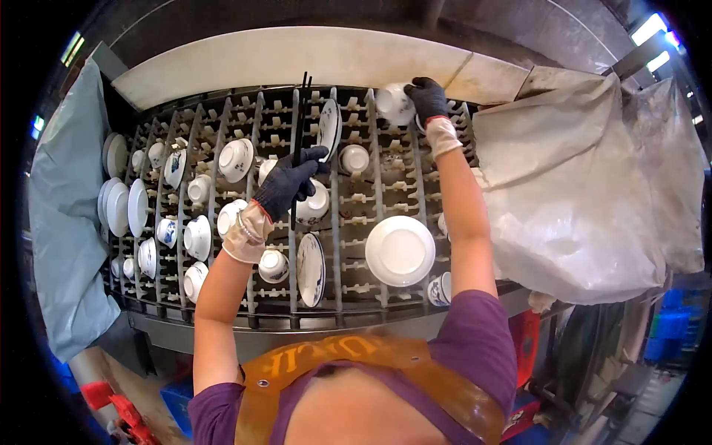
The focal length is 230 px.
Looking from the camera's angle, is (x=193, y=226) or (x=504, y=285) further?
(x=504, y=285)

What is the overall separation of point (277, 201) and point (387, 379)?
11.02 inches

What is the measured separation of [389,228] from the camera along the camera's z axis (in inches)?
19.69

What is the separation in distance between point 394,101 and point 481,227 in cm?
30.0

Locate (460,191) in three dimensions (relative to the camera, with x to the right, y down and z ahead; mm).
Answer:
(148, -49, 365)

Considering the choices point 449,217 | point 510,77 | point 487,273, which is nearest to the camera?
point 487,273

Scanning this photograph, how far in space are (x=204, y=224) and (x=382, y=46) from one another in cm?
54.9

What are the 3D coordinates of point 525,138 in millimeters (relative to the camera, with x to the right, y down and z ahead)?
(436, -235, 515)

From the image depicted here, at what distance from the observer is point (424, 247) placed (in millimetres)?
491

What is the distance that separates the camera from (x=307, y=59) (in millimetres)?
410

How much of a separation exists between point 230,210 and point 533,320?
3.356 feet

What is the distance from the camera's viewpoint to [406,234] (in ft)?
1.625

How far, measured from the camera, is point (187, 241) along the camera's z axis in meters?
0.407

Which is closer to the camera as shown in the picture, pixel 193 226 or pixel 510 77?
pixel 193 226

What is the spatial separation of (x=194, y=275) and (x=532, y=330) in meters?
1.083

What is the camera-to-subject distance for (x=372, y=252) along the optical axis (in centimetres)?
48.5

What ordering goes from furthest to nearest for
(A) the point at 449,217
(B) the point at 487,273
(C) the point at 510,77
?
(C) the point at 510,77, (A) the point at 449,217, (B) the point at 487,273

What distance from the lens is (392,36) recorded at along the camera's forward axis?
13.47 inches

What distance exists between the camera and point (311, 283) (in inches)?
19.10

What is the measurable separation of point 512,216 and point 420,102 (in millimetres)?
337

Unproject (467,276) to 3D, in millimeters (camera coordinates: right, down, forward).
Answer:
(141, 83, 309)

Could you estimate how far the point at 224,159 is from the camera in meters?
0.452
